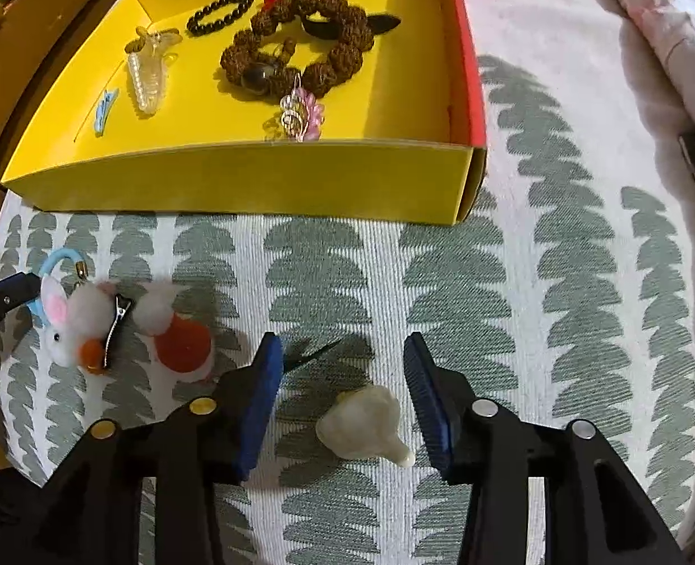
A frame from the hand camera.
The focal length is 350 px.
shallower of the point at (317, 447) and the point at (459, 72)	The point at (459, 72).
depth order the point at (179, 45) vs the point at (435, 494) - farther	The point at (179, 45).
nearer of the point at (399, 85) and the point at (355, 197)	The point at (355, 197).
depth at the point at (551, 397)	0.132 m.
the point at (179, 45) → the point at (399, 85) length	0.212 m.
Euclidean distance the point at (435, 494) to the point at (317, 447)	0.058 m.
true distance the point at (551, 397) to the point at (355, 197)	0.124 m.
